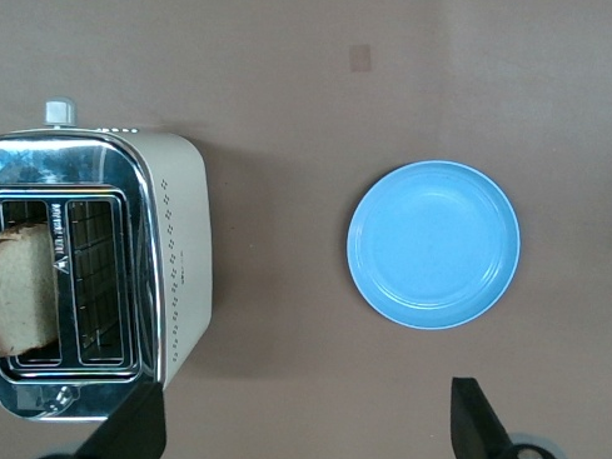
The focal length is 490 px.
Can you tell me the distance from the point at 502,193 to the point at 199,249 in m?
0.34

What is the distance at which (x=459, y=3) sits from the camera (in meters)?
0.52

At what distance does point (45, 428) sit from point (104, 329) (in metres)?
0.30

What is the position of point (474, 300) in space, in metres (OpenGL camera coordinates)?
(0.199, -0.084, -0.563)

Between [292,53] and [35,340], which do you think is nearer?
[35,340]

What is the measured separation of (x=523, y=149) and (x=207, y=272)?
38.7 cm

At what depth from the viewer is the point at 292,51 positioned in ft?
1.76

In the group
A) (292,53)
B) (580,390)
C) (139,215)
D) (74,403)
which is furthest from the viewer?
(580,390)

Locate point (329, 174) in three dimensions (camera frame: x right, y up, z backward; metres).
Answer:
(0.028, 0.064, -0.561)

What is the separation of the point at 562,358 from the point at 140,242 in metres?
0.51

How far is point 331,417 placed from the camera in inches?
24.36

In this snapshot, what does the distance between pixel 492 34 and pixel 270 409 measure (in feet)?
1.71

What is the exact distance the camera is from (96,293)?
43.8 centimetres

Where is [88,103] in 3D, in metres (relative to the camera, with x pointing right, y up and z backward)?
(-0.247, 0.144, -0.563)

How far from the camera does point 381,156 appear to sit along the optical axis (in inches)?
21.78

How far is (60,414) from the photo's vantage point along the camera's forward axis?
17.27 inches

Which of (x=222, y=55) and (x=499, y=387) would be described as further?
(x=499, y=387)

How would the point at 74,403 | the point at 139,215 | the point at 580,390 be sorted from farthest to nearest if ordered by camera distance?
the point at 580,390 → the point at 74,403 → the point at 139,215

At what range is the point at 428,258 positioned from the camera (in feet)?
1.85

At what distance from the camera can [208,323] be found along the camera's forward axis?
0.58 metres

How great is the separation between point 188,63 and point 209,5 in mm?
67

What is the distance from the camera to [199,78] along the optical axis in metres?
0.55

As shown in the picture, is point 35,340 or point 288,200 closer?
point 35,340
